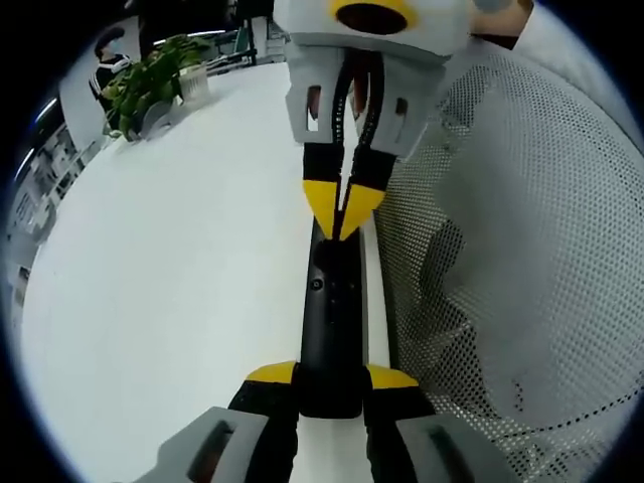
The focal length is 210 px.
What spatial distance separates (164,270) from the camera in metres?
0.158

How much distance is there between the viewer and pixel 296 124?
101mm

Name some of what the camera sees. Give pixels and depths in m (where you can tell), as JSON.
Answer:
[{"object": "white table", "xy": [181, 302], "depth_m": 0.145}, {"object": "long black remote", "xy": [332, 312], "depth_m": 0.139}, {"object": "potted green plant", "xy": [151, 86]}]

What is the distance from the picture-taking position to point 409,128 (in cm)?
9.7

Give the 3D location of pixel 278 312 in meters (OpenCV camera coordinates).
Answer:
(-0.040, 0.039, 0.150)

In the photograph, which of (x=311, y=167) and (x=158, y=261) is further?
(x=158, y=261)

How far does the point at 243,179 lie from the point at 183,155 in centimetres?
16.8

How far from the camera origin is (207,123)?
1.066 feet

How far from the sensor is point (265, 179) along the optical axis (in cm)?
22.2

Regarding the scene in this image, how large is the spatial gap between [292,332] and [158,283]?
140 millimetres

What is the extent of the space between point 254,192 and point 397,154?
0.160 meters

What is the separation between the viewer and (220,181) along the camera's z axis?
220mm

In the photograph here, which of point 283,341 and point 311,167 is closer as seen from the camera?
point 311,167

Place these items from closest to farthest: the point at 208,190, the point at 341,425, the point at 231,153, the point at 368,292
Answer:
the point at 341,425 → the point at 368,292 → the point at 208,190 → the point at 231,153

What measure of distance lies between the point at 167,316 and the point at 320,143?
0.590 ft

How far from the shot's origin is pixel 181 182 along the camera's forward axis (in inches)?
8.71

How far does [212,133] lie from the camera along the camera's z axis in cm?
29.5

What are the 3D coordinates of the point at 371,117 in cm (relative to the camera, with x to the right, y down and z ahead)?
(2.2, -8.0, 9.9)
